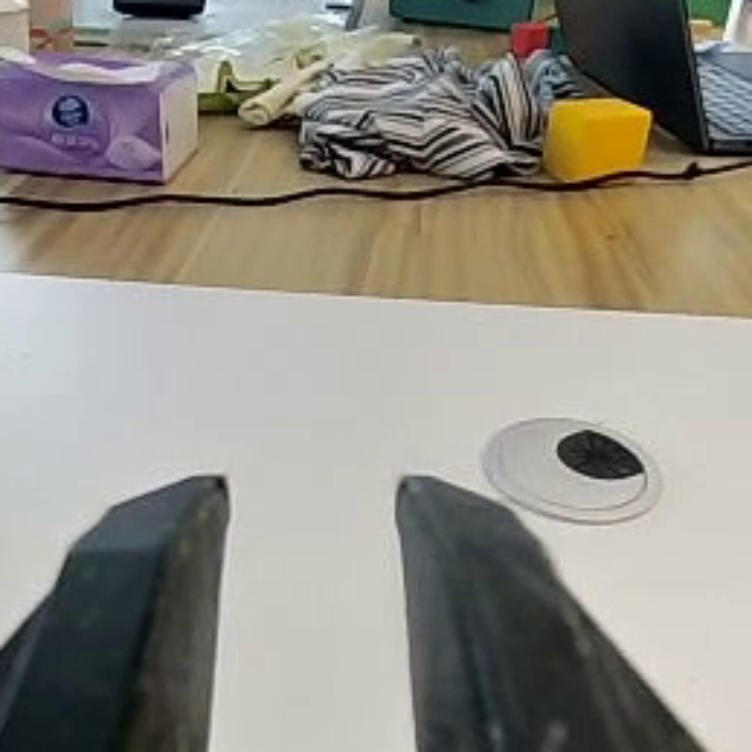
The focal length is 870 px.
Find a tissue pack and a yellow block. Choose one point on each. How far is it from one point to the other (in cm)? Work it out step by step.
Tissue pack: at (79, 117), depth ≈ 55.8 cm
Yellow block: at (596, 132), depth ≈ 56.5 cm
Difference in the image plane ≈ 33.1 cm
Depth difference = 56.5 - 55.8 = 0.7 cm
Straight-line distance = √(difference in the image plane² + depth difference²) = √(33.1² + 0.7²) = 33.1 cm
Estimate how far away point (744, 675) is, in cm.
22.7
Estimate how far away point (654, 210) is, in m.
0.528
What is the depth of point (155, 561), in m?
0.075
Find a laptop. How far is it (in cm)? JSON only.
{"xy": [654, 65], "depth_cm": 65.8}
